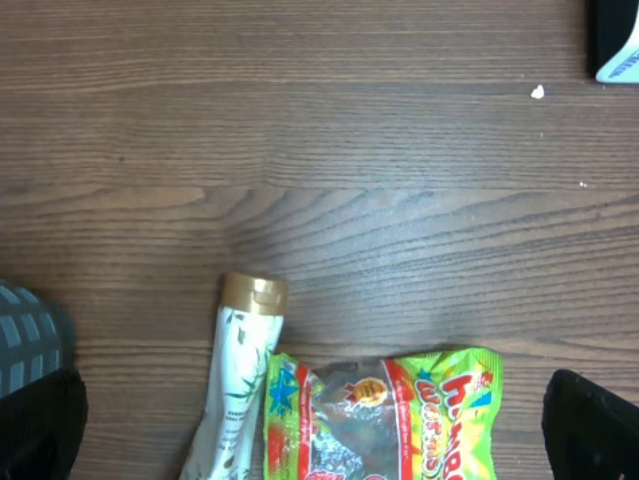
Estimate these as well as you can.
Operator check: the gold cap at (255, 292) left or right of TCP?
left

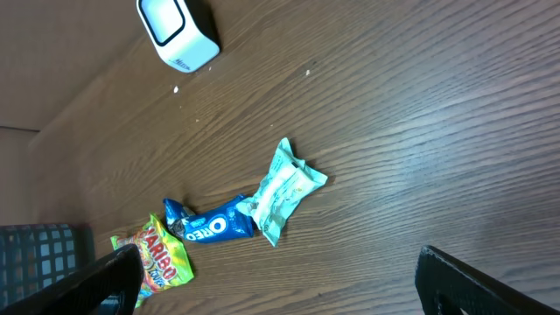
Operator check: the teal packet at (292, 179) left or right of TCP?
right

